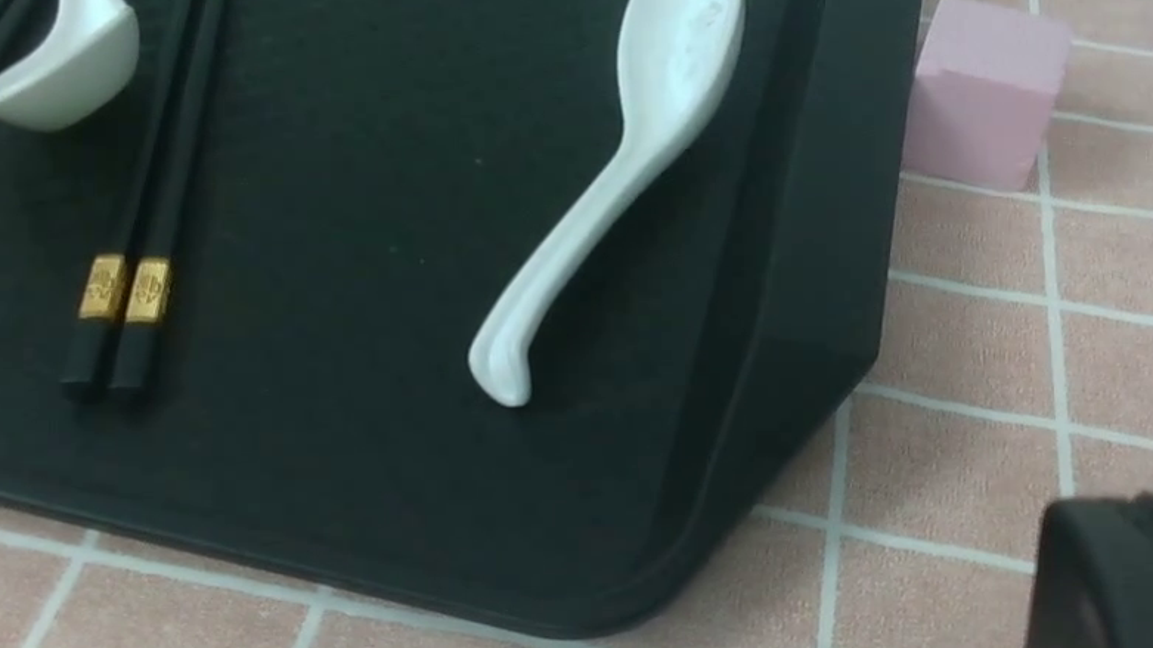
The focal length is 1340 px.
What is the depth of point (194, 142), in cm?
35.8
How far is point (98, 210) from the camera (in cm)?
33.8
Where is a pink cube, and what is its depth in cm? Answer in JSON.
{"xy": [989, 68], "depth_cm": 34.9}
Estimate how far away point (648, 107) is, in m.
0.362
